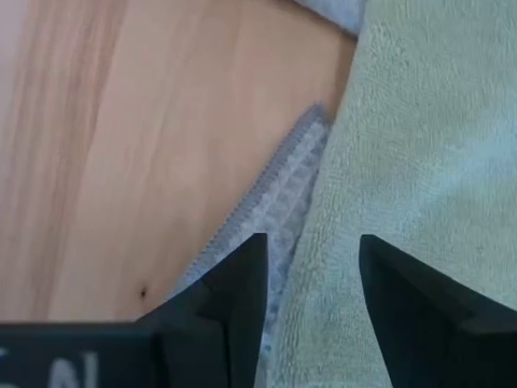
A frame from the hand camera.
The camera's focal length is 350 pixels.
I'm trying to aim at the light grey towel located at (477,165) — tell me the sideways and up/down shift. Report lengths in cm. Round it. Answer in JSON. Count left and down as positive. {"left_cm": -7, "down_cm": -1}
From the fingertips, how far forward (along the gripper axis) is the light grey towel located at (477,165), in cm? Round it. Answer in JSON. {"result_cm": 6}
